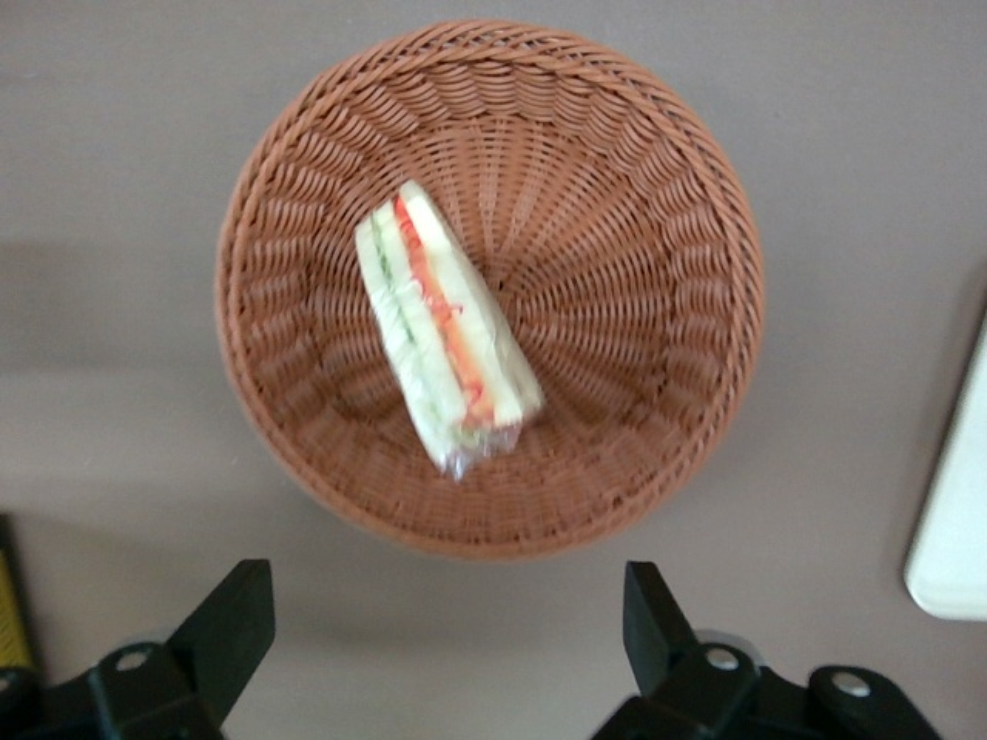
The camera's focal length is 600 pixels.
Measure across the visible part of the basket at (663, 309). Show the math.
Real size ≈ 28.8 cm
Opposite edges: (216, 289), (762, 289)
Size in the image = 762 − 216 = 546 px
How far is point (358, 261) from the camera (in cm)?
35.0
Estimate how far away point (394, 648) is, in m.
0.463
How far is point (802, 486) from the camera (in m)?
0.410
